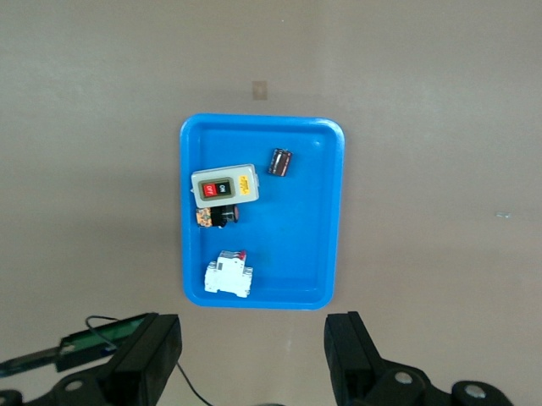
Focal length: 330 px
Prompt: In this picture, how far from the camera is the blue tray at (323, 211)? A rough figure will do.
Response: 571 mm

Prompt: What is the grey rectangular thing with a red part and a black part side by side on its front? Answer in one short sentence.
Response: It looks like an electrical push-button switch.

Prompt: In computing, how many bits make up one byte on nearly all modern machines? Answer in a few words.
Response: Eight bits

Prompt: I want to know how far the surface at (109, 267) is from the camera. A rough figure will do.
Response: 601 mm

Prompt: What's the z-distance of the surface at (348, 14) from the camera? A rough figure will do.
Response: 510 mm

Prompt: Which one is farther, camera-wise: the surface at (419, 41) or the surface at (356, 297)?
Response: the surface at (356, 297)

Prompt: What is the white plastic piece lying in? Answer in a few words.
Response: A blue tray

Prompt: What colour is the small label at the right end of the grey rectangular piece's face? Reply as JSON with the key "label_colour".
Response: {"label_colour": "yellow"}

